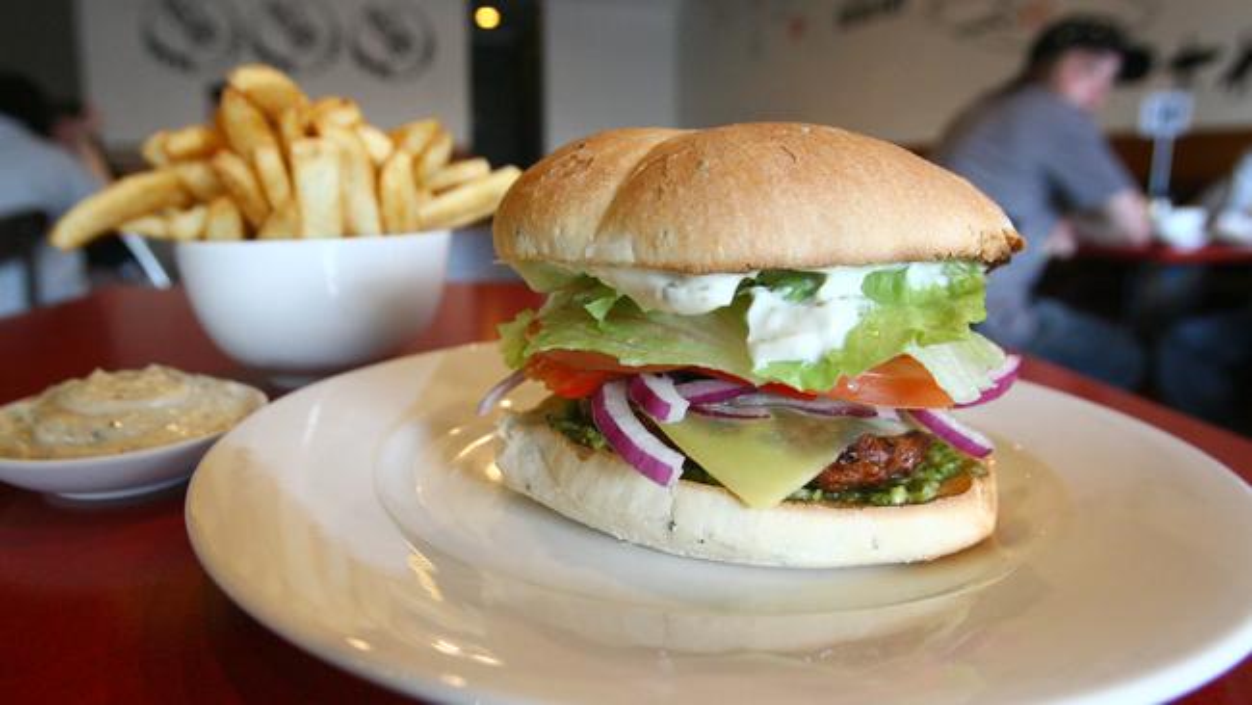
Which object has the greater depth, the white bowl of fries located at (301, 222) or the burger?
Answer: the white bowl of fries
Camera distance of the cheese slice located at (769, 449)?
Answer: about 24.3 centimeters
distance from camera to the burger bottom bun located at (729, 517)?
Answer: about 23.6 centimeters
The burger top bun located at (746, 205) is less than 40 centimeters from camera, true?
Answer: yes
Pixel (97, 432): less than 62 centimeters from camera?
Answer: yes
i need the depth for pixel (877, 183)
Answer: about 23.5 centimeters
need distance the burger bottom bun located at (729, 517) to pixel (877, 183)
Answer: about 8.1 centimeters
